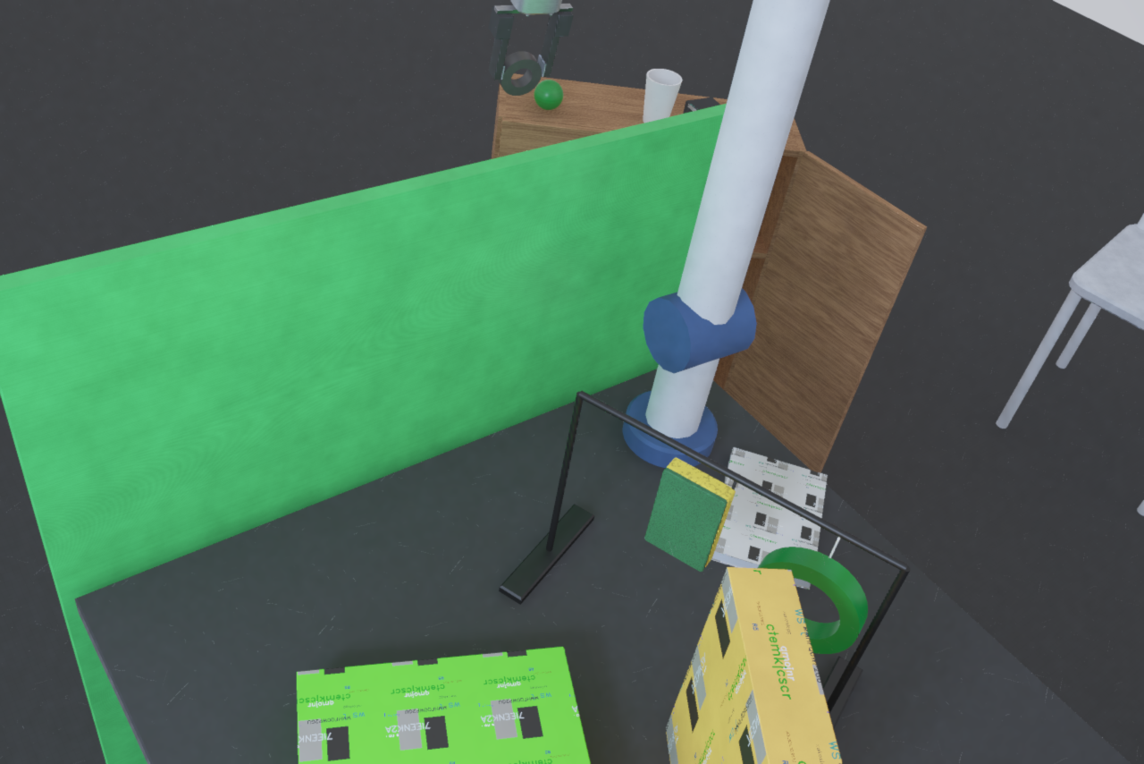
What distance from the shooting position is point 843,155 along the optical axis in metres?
3.720

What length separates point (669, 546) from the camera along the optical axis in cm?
110.4

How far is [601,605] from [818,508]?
32.6cm

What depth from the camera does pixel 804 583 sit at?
1.279 metres

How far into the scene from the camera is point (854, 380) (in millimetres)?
2197

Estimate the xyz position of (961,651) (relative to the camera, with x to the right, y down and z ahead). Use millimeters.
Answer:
(452, 313, 1245)

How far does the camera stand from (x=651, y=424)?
1401 mm

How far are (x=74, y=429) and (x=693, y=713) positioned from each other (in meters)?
0.647

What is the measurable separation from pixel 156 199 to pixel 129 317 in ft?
7.062

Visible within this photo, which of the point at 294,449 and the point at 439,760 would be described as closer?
the point at 439,760

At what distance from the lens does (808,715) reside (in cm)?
83.7

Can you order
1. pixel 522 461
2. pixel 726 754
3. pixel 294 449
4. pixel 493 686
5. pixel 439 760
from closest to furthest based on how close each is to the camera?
pixel 726 754, pixel 439 760, pixel 493 686, pixel 294 449, pixel 522 461

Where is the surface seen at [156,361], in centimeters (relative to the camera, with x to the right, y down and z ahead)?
(-39.9, -1.9, 103.1)

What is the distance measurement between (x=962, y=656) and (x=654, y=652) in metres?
0.365

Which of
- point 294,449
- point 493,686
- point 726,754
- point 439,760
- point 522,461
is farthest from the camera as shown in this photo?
point 522,461

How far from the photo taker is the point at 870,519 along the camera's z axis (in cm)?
243.4

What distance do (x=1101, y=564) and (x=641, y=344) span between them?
1.503m

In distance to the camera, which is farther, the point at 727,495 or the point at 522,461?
the point at 522,461

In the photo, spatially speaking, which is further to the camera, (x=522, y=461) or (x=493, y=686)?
(x=522, y=461)

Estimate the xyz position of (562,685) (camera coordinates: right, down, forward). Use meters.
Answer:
(-0.009, 0.303, 1.069)

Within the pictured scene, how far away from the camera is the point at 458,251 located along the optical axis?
1186 mm

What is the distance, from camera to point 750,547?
4.253 ft

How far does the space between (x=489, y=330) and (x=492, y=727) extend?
0.481 metres
